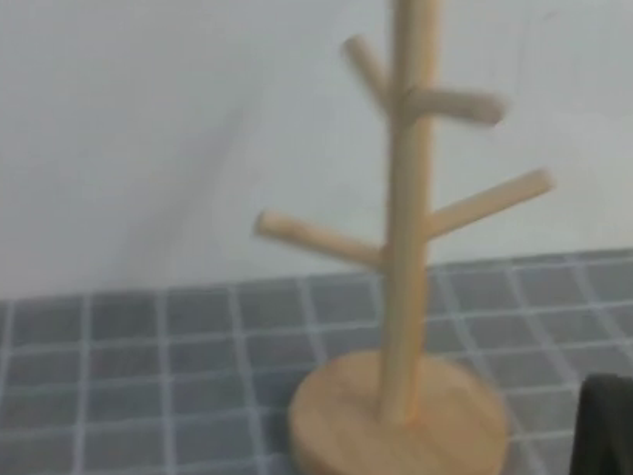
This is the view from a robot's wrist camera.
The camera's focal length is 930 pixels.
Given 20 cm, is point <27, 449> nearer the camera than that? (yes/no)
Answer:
no
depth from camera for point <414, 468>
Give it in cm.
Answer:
47.2 cm
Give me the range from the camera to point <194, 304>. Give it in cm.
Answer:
63.6 cm
